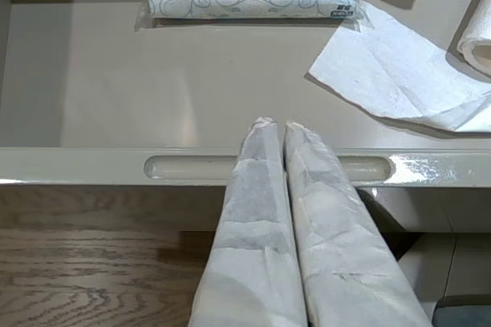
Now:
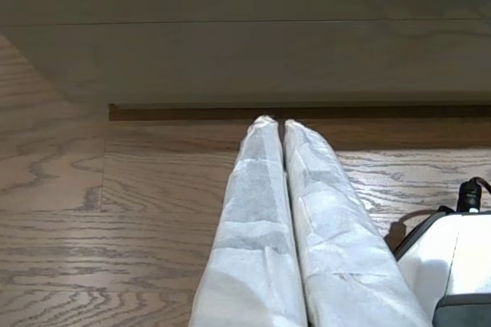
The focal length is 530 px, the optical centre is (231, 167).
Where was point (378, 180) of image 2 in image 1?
hidden
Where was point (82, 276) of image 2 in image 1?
[81, 278]
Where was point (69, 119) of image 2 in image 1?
hidden
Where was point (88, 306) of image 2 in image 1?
[88, 307]
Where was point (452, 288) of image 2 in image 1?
[452, 289]
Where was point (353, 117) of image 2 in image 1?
hidden
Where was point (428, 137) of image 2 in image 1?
hidden
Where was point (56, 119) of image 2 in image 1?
hidden
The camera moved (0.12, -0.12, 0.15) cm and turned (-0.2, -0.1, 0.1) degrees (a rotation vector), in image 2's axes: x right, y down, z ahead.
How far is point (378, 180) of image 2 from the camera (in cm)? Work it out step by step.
In image 1: hidden, so can't triangulate
Estimated depth ≈ 85.4 cm
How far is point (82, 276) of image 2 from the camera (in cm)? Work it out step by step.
In image 1: (81, 278)
Lens distortion: small
With the camera's turn undone = (81, 278) rotated by (0.2, 0.1, -0.1) degrees = (82, 276)
Parallax in x = 82 - 82 = 0 px, too small to triangulate
Estimated depth ≈ 79.7 cm
